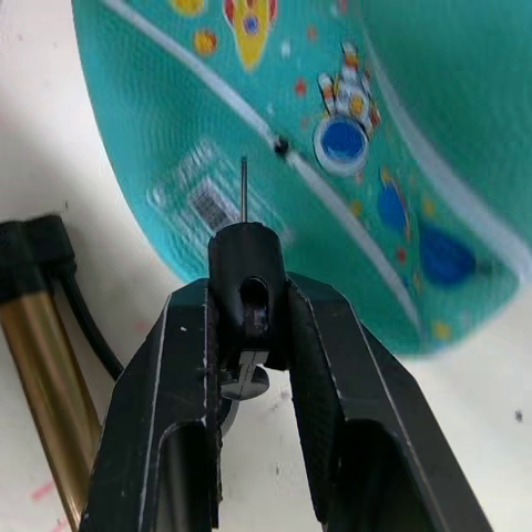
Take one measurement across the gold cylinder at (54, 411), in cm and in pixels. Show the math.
Real span ≈ 2.8 cm
Endpoints: (34, 419), (90, 399)
Span in the image = sqrt((90 - 34)^2 + (419 - 399)^2) = 59 px
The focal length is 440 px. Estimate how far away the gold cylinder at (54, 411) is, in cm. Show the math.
Distance from the camera = focal length * real span / span in the image = 440 * 2.8 / 59 = 20.9 cm
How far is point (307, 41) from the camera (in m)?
0.134
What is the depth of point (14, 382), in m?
0.238
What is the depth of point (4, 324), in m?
0.221
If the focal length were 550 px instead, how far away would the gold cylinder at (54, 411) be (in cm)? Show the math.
Distance from the camera = focal length * real span / span in the image = 550 * 2.8 / 59 = 26.1 cm
